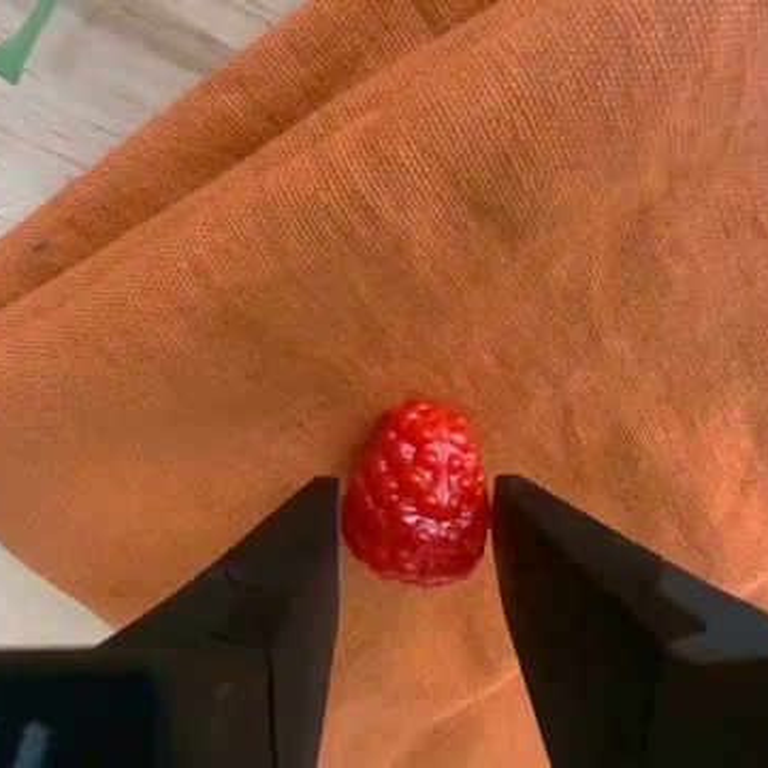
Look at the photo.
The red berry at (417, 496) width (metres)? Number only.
0.020
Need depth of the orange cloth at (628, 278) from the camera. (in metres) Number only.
0.095
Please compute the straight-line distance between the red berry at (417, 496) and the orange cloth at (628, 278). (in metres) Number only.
0.042
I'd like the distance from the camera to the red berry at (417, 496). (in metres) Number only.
0.099
